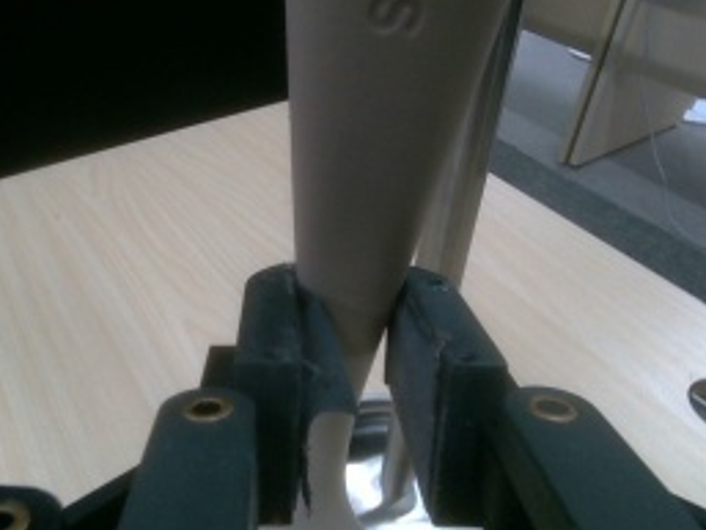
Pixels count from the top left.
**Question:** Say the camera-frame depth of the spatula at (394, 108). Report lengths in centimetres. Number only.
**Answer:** 6.7

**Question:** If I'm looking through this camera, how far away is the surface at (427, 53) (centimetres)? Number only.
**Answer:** 6.2

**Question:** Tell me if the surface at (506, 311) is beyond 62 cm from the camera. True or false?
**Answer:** false

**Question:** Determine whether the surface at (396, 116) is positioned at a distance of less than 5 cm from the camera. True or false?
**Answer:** false

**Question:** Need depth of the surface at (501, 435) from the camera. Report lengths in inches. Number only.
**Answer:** 2.9

